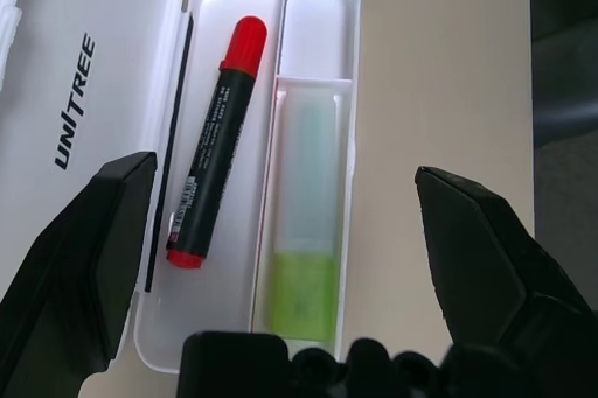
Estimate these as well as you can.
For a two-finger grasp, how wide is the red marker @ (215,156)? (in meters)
Close to 0.016 m.
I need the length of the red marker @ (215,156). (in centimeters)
It's 12.5 cm long.
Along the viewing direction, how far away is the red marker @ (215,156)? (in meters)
Estimated at 0.208 m.
